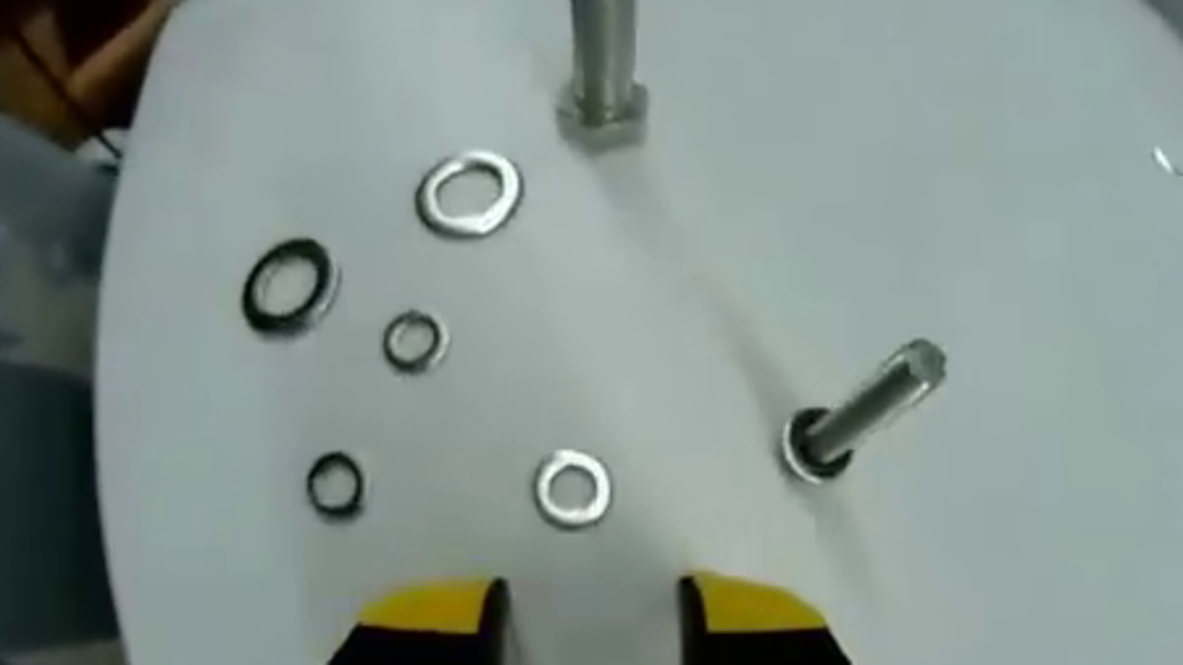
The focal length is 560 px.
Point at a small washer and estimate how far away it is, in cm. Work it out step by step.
Position in the image: (571, 484)
Edge pixels: (573, 450), (573, 529)
Span in the image = 529 - 450 = 79 px
True span ≈ 2.0 cm
Distance = focal length × true span / span in the image = 560 × 2.0 / 79 = 14.2 cm
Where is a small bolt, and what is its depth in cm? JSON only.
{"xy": [860, 411], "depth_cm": 10.3}
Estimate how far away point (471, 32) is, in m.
0.222
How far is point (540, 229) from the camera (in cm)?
17.0
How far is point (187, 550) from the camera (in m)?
0.128
